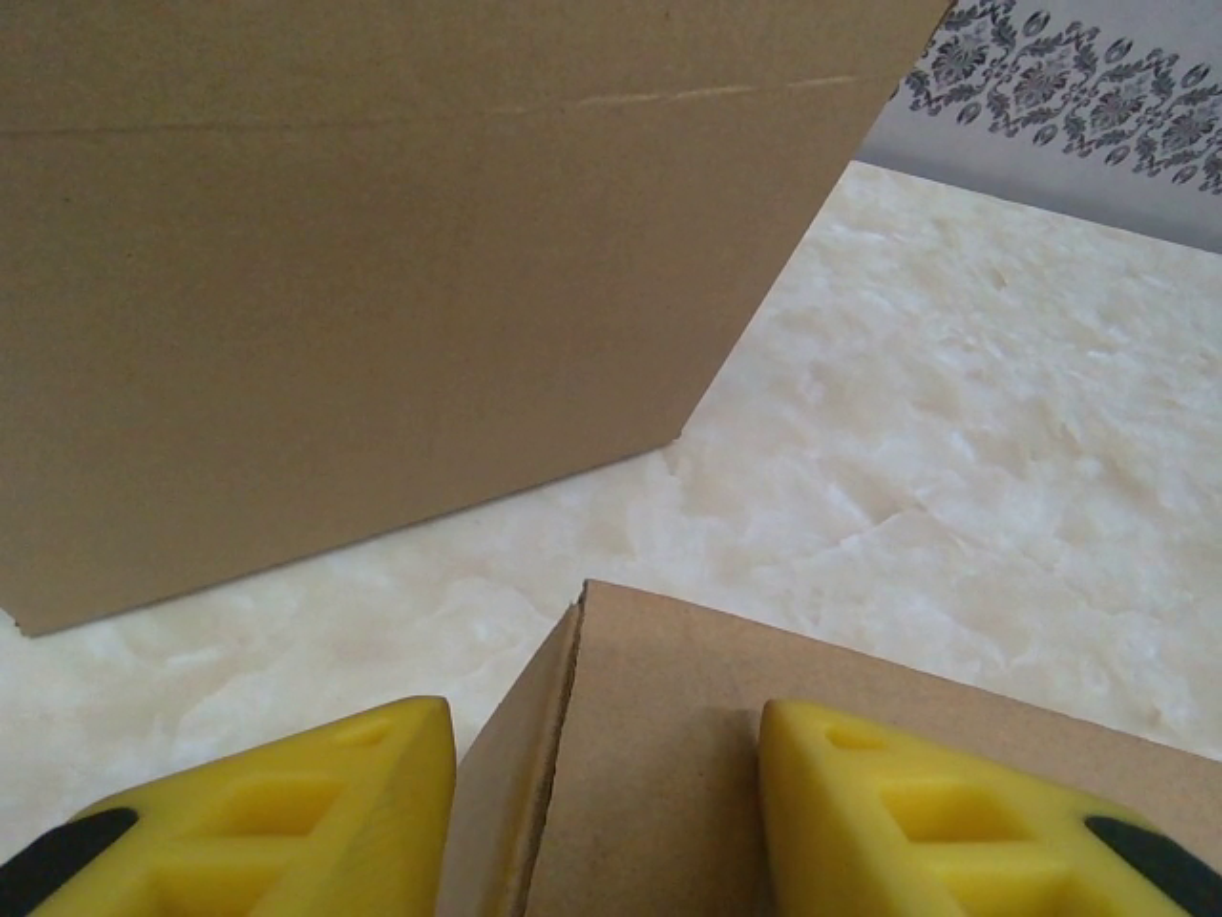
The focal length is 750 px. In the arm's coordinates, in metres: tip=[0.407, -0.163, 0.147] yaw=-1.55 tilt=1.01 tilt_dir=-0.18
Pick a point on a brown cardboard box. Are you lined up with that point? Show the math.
Brown cardboard box: at (604, 801)
Where the gripper would land, going straight down: (604, 739)
Offset right in the picture ≈ -0.001 m
Offset up in the picture ≈ -0.008 m
Picture right, in the arm's axes = (cos(yaw), sin(yaw)) = (cos(-1.55), sin(-1.55)) = (0.021, -1.000)
Picture up, in the arm's axes = (-sin(yaw), cos(yaw)) = (1.000, 0.021)
Move = offset right * picture right + offset up * picture up = -0.001 * (0.021, -1.000) + (-0.008) * (1.000, 0.021) = (-0.008, 0.001) m
New position = tip + move = (0.407, -0.163) + (-0.008, 0.001) = (0.399, -0.162) m
Distance to move = sqrt((-0.008)^2 + 0.001^2) = 0.008 m
Lined up (within 0.02 m)? 0.008 < 0.02, so yes
